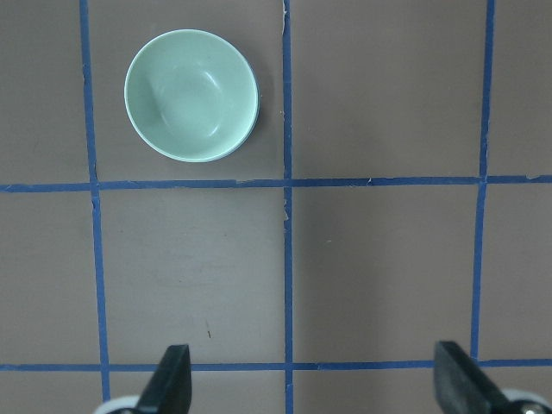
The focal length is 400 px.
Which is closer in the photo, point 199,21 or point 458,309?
point 199,21

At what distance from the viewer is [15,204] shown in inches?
19.73

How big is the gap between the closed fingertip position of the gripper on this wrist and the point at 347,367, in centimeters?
39.8

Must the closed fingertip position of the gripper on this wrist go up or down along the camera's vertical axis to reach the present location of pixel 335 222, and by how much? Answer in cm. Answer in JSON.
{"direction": "up", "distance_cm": 4.0}

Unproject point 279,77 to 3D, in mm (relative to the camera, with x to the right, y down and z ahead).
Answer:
(2, -158, 482)

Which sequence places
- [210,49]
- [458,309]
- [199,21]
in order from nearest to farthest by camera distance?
[210,49] < [199,21] < [458,309]

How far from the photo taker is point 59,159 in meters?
0.495

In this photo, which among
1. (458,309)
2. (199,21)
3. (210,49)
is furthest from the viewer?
(458,309)

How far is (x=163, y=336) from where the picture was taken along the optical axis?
1.701ft

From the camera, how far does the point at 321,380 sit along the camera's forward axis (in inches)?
20.59

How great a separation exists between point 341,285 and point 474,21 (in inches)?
14.08

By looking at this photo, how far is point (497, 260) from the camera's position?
504 millimetres

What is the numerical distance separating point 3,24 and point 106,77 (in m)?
0.137

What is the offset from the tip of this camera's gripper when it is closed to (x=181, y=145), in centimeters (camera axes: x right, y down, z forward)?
(-12.2, -13.0, 29.5)

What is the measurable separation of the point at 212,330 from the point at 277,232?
0.504 ft

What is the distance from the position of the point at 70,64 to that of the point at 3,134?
12.1cm

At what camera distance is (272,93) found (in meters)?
0.484

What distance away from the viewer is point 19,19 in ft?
1.563

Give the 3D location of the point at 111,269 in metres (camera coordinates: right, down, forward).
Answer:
(-0.212, 0.078, 0.509)

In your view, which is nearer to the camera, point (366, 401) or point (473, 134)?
point (473, 134)

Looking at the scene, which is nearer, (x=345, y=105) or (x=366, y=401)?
(x=345, y=105)

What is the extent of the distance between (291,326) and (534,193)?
34.6 centimetres

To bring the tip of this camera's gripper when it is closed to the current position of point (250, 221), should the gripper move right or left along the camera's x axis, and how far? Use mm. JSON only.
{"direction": "left", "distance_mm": 47}

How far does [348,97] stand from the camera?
0.484 m

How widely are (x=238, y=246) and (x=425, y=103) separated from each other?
28.9 cm

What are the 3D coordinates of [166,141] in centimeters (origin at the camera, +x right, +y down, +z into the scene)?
(-12.5, -7.5, 44.8)

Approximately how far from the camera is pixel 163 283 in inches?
20.11
